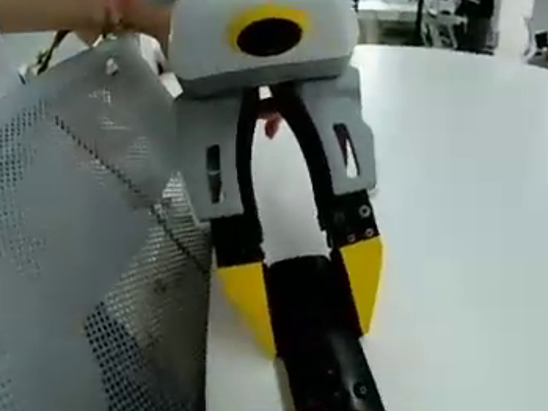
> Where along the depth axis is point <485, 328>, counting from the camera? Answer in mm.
141 millimeters
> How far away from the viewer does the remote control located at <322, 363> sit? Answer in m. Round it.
0.13 meters
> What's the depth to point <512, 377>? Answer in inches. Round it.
5 inches
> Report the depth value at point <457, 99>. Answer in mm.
395 millimeters
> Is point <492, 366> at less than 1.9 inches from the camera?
no
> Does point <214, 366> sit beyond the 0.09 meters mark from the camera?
yes
